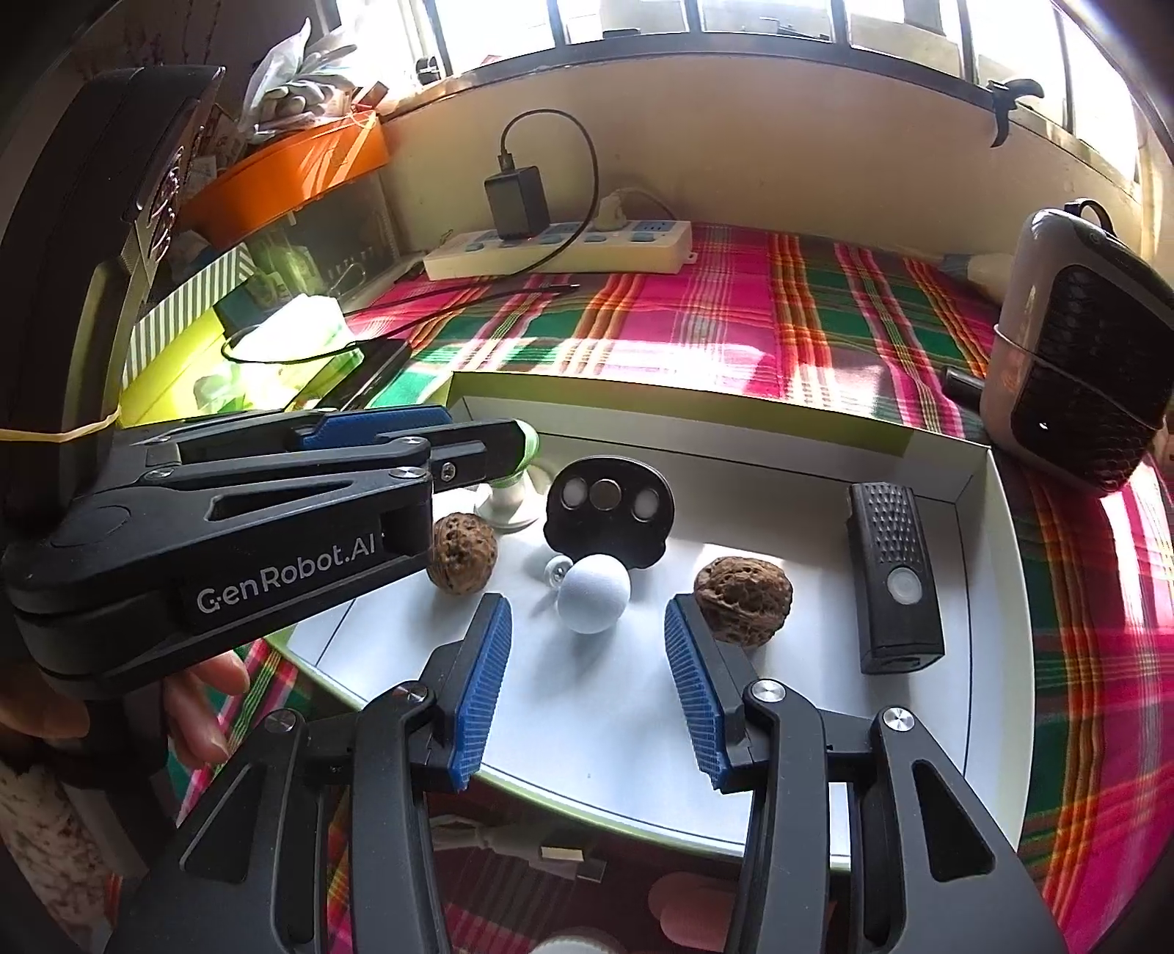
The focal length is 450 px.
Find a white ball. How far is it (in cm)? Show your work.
Pixel: (593, 593)
Edges: (570, 629), (616, 560)
Span in the image = √((616 − 570)² + (629 − 560)²) = 83 px
Physical span ≈ 2.6 cm
Depth = focal length × physical span / span in the image = 450 × 2.6 / 83 = 14.1 cm
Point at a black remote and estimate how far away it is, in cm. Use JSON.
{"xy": [892, 577], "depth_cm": 11.5}
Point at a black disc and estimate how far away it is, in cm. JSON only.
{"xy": [610, 506], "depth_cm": 14.9}
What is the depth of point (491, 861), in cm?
10.0
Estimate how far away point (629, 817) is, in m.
0.10
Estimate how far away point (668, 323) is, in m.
0.26
